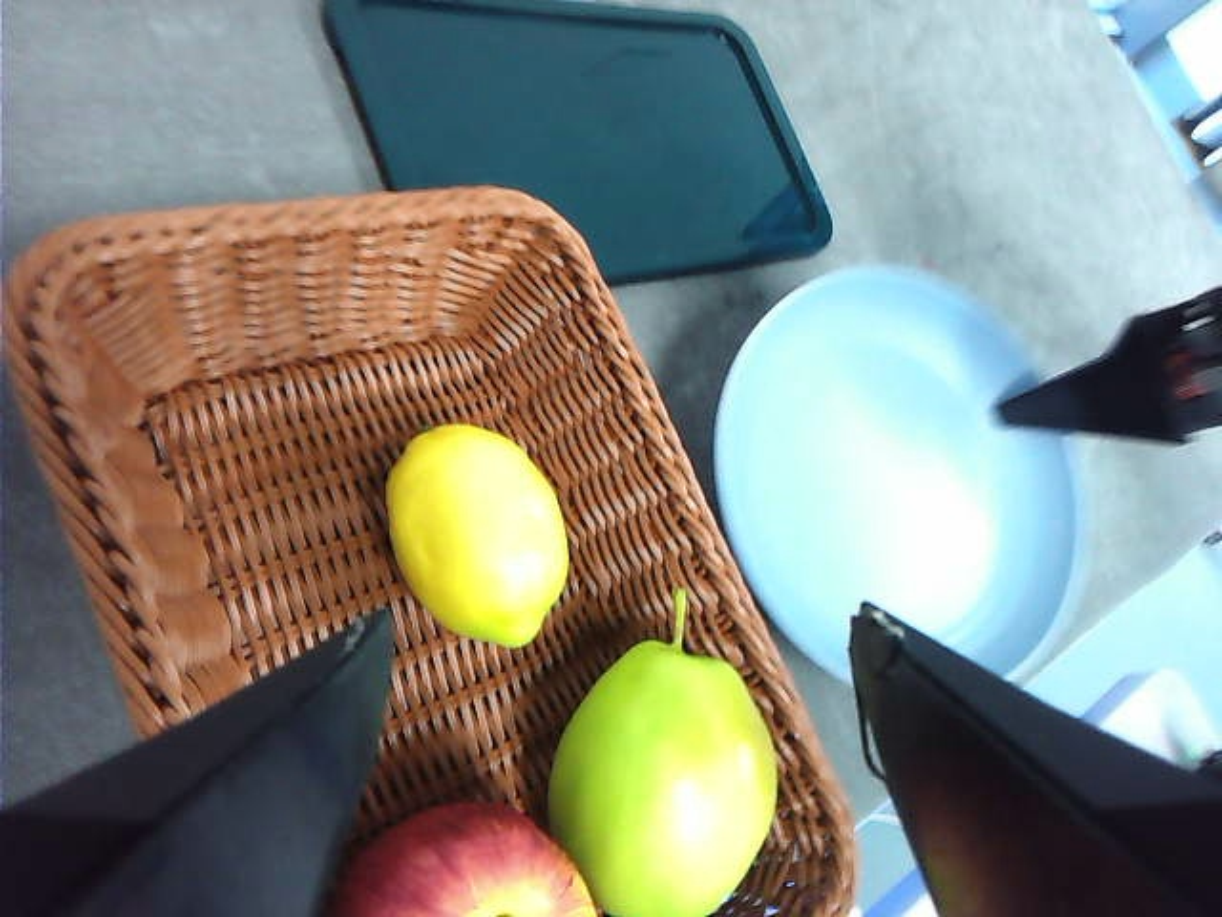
Operator: Determine whether the red-yellow apple at pixel (x=470, y=872) or the flat black tray at pixel (x=573, y=125) is closer to the camera.
[1] the red-yellow apple
[2] the flat black tray
Robot: [1] the red-yellow apple
Operator: Determine whether the brown wicker basket at pixel (x=228, y=308) or the plate at pixel (x=879, y=478) is closer to the camera.
[1] the brown wicker basket
[2] the plate
Robot: [1] the brown wicker basket
Operator: How wide should I open the fingers to get around the yellow lemon at pixel (x=478, y=533)?
[1] 25 millimetres
[2] 57 millimetres
[3] 17 millimetres
[4] 38 millimetres
Robot: [2] 57 millimetres
Operator: distance camera the large green pear at pixel (x=665, y=776)
[1] 265 millimetres
[2] 452 millimetres
[3] 773 millimetres
Robot: [1] 265 millimetres
